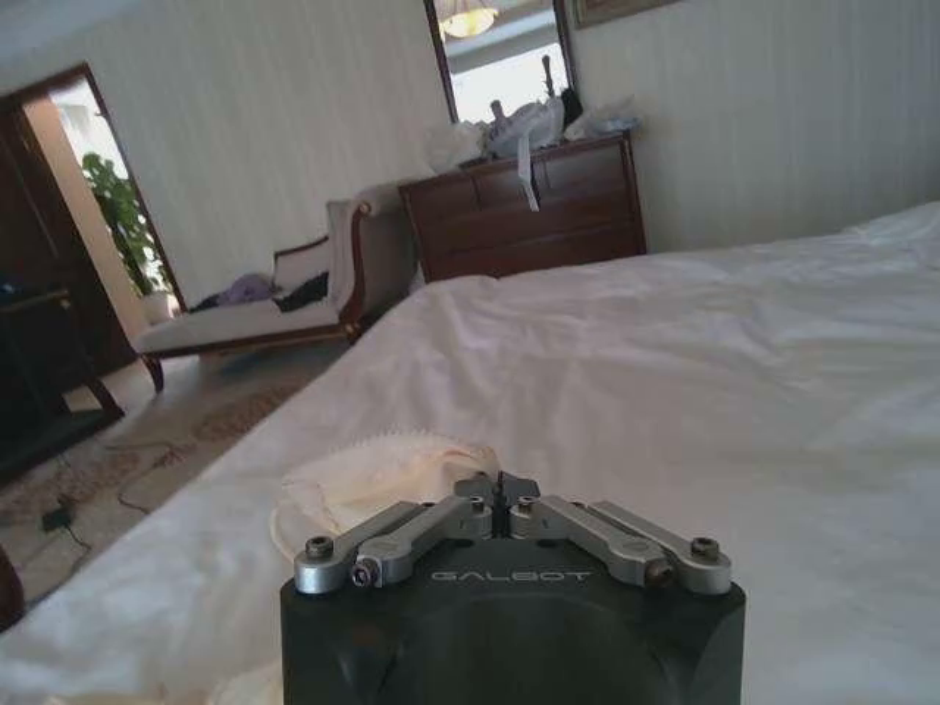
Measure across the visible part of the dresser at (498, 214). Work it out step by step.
Actual size ≈ 113.3 cm
Edge pixels: (412, 228), (636, 193)
Size in the image = √((636 − 412)² + (228 − 193)²) = 227 px
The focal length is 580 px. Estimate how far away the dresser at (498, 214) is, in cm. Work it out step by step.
Depth = focal length × actual size ÷ size in the image = 580 × 113.3 ÷ 227 = 289.5 cm
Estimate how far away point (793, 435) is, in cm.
54.8
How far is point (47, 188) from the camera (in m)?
4.30
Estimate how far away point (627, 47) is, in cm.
288.5
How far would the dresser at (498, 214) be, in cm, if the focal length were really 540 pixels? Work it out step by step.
Depth = focal length × actual size ÷ size in the image = 540 × 113.3 ÷ 227 = 269.5 cm
